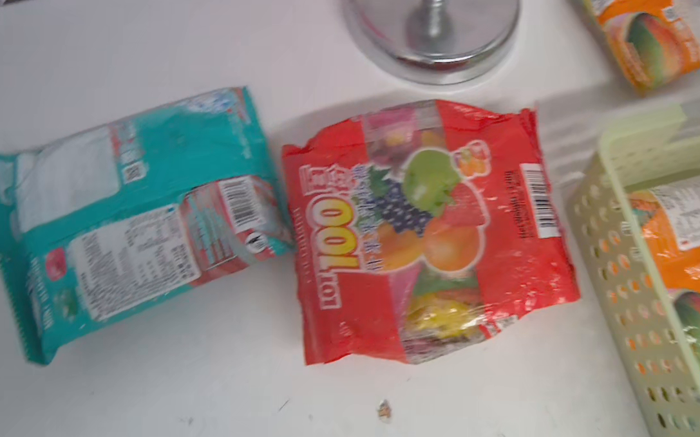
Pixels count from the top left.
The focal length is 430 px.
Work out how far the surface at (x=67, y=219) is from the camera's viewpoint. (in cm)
It's roughly 29 cm from the lens.

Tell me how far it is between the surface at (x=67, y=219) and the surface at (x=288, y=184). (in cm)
My estimate is 13 cm.

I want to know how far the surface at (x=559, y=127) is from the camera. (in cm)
Roughly 33 cm.

